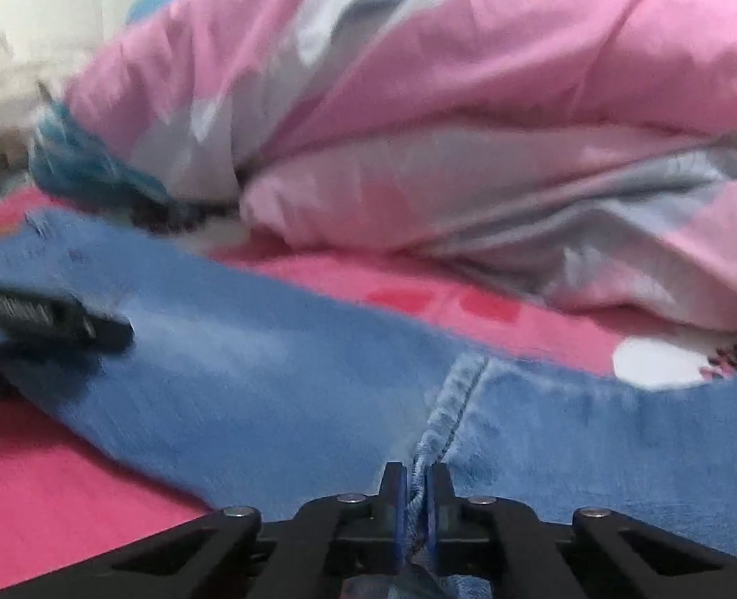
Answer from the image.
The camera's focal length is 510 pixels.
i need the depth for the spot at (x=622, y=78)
~12.2 in
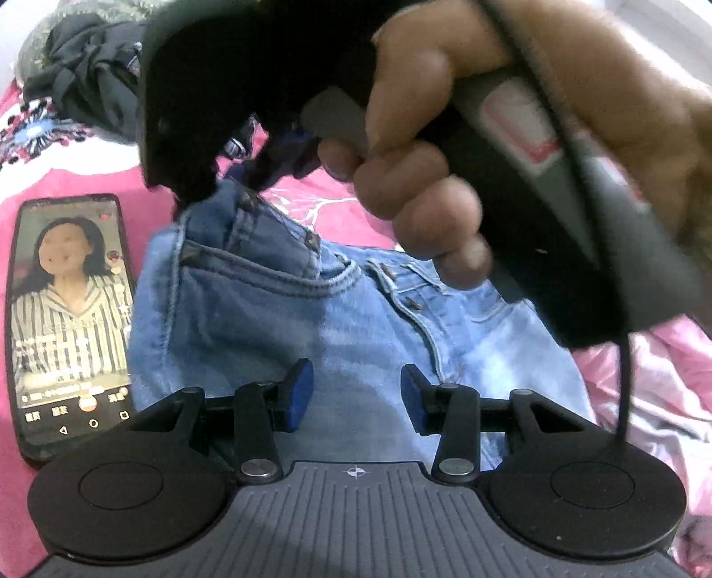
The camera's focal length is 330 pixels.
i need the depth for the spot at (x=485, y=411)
~3.5 in
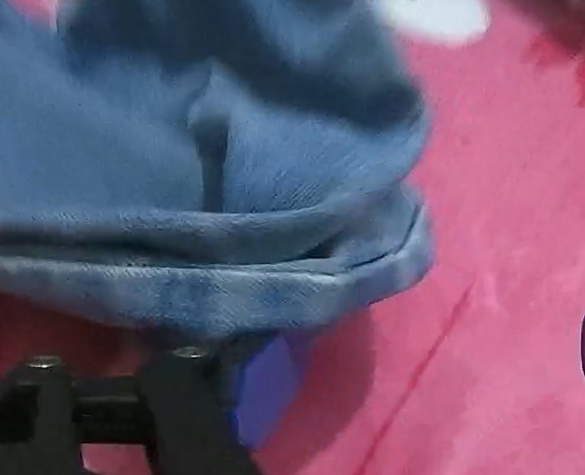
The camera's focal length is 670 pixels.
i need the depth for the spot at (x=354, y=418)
~9.0 in
